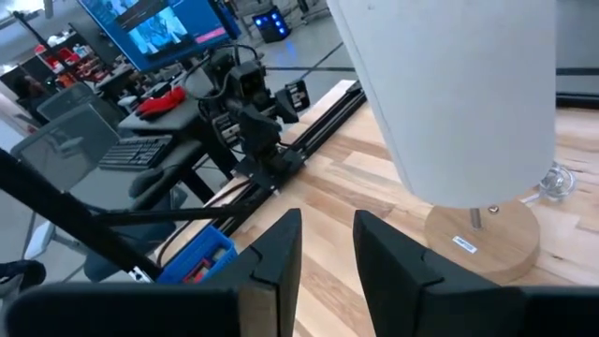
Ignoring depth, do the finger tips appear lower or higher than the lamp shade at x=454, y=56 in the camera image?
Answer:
lower
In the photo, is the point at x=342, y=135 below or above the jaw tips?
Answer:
above
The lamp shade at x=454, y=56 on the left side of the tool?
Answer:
no
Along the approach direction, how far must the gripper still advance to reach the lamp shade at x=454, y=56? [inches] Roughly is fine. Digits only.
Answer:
5
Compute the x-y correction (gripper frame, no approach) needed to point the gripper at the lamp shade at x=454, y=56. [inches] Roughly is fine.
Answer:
4 right; 2 up
